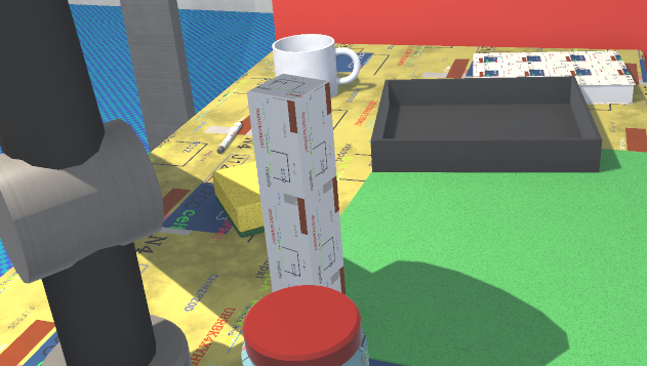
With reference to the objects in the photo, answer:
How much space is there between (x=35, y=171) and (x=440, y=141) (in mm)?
487

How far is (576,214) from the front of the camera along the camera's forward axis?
2.411ft

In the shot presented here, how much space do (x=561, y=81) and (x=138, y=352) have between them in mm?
677

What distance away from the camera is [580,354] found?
558 mm

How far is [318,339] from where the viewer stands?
0.389m

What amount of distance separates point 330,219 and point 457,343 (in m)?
0.141

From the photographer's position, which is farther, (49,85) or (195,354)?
(195,354)

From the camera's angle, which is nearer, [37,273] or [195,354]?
[37,273]

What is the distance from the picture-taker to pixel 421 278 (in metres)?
0.660

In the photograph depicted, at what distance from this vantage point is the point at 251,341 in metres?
0.392

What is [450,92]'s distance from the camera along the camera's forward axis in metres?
0.999

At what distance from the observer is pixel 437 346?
57.9cm

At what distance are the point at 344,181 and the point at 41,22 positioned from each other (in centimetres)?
46.3

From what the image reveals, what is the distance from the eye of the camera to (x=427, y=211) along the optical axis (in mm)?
763

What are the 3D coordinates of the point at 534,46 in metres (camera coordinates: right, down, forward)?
(0.348, -0.225, 1.211)

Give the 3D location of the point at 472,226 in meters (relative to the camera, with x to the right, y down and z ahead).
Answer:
(0.147, 0.042, 0.731)
